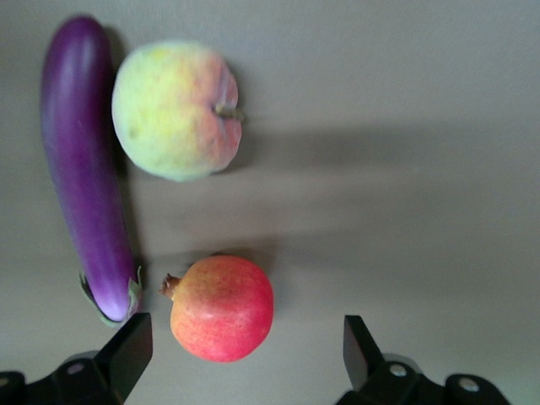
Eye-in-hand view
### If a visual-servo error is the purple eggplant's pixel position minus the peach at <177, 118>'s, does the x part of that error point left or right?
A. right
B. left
B. left

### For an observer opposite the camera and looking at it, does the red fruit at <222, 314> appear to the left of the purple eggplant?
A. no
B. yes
B. yes

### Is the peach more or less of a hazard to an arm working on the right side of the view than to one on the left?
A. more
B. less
B. less

